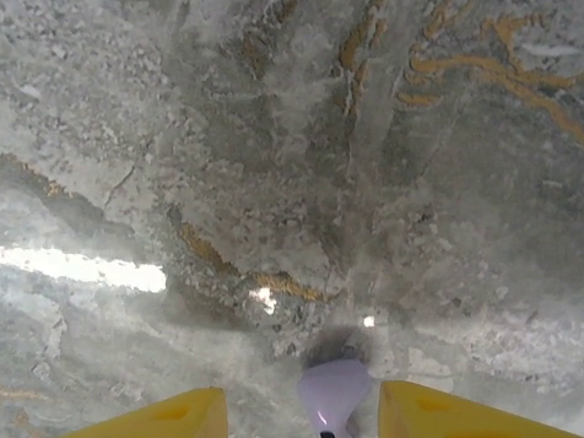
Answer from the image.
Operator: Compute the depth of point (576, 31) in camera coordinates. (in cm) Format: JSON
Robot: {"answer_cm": 8.5}
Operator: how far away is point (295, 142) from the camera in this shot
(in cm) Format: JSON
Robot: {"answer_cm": 9.2}
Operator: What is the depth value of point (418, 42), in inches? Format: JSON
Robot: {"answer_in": 3.4}
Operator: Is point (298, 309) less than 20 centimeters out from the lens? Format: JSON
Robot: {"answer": true}
